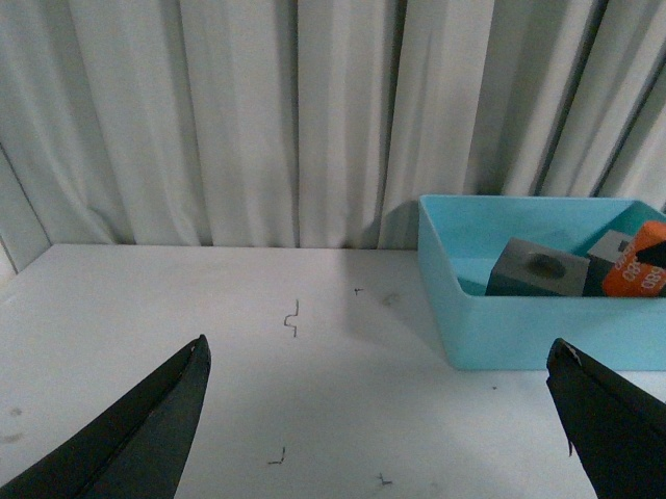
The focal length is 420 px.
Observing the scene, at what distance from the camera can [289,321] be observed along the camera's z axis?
1.654 feet

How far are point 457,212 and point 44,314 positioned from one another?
0.553 m

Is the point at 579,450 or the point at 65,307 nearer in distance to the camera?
the point at 579,450

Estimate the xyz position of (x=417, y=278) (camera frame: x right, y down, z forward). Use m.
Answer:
(0.118, 0.031, 0.581)

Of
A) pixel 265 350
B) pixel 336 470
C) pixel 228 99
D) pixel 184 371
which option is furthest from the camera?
pixel 228 99

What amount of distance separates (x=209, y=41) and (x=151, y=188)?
8.62 inches

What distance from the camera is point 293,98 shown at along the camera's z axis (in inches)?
20.36

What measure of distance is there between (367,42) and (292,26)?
0.088 meters

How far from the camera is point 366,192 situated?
58.7 centimetres

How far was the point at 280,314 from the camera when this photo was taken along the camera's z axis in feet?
1.690

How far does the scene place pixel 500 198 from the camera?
571 millimetres

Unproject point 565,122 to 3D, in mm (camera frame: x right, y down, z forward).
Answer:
(306, -176, 543)

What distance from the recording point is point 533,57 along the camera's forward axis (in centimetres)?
49.6

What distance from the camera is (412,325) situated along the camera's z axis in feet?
1.633

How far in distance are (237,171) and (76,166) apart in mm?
230

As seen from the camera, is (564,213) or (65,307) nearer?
(65,307)

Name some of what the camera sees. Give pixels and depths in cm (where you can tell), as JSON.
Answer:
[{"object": "round-recess cube", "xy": [539, 270], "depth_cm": 45.6}, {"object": "box", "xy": [489, 322]}]

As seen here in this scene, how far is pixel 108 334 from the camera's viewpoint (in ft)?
1.586
